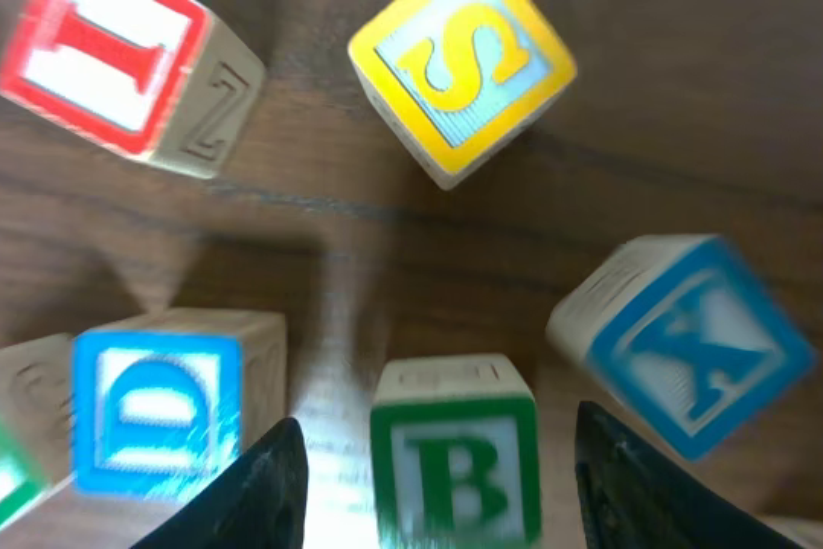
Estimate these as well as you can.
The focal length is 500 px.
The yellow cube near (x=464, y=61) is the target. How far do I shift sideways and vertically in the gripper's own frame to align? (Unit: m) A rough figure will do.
0.01m right, 0.07m up.
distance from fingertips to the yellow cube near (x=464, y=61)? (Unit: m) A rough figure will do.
0.07m.
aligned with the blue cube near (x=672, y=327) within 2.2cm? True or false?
False.
